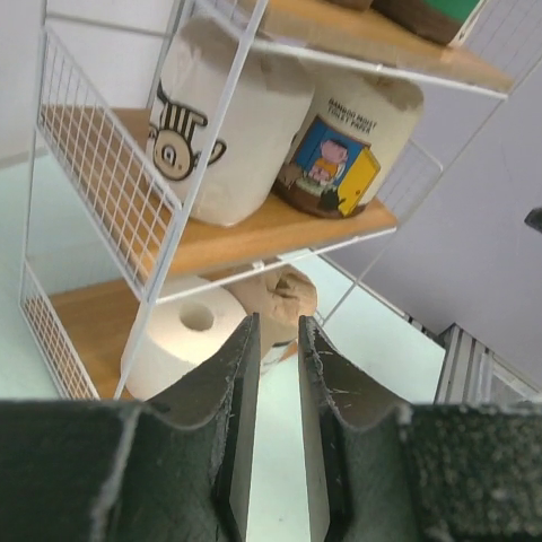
Prompt: Where does the bare white roll near [190, 328] sit laterally compared with the fingertips? I need it in centimeters.
Response: left: 9.1

Prompt: Give the depth of the bare white roll near [190, 328] relative to the camera. I need it in centimeters. Digits only.
Response: 44.8

